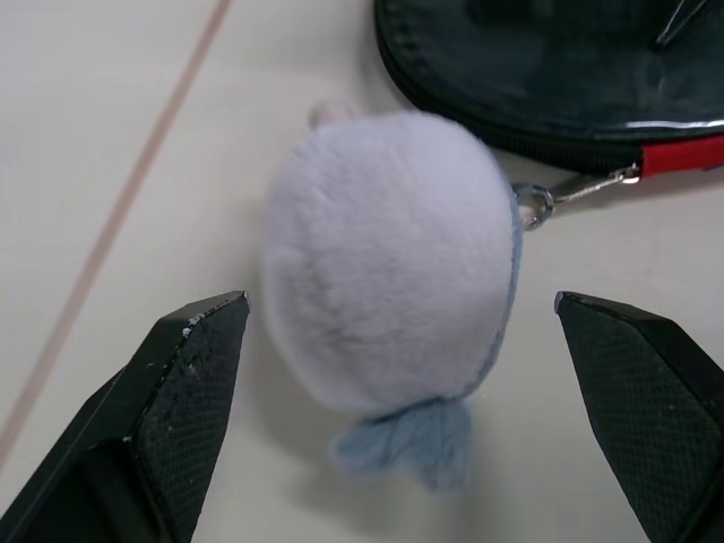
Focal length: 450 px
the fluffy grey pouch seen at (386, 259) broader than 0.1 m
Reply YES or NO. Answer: NO
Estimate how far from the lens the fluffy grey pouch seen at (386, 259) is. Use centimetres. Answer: Roughly 9.5 cm from the viewpoint.
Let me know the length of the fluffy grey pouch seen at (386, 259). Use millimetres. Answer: I'd put the fluffy grey pouch seen at (386, 259) at 91 mm.
